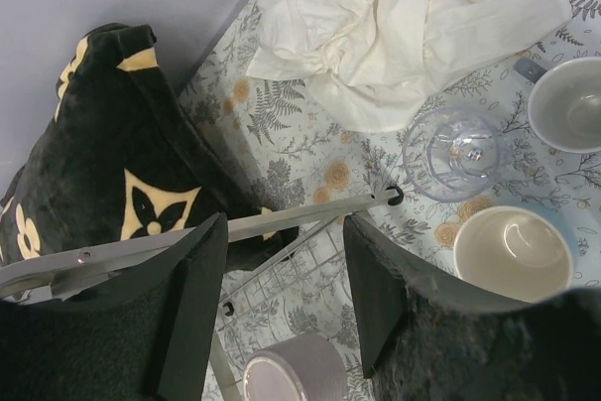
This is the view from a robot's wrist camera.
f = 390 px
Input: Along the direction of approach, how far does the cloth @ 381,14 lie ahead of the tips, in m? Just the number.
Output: 0.299
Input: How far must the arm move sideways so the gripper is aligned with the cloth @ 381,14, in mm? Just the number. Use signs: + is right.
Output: 98
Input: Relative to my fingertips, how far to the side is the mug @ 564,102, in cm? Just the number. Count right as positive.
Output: 24.1
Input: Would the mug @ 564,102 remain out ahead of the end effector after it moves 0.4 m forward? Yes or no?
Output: No
